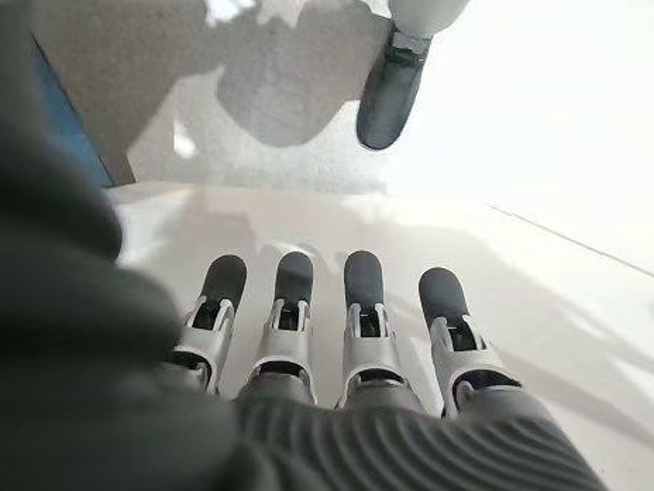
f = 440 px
The camera sees the point at (172, 23) at a depth of 56.1 cm.
The z-distance from the camera to the point at (491, 4) is 54.5 cm.
The scene depth at the point at (618, 10) is 55.4 cm.
The real-world distance between the point at (327, 140) and the point at (138, 40) is approximately 27.5 cm.
The 3D distance between the point at (565, 131) and the point at (281, 109) comes to 36.7 cm.
The z-distance from the camera to the point at (565, 131) is 59.5 cm.
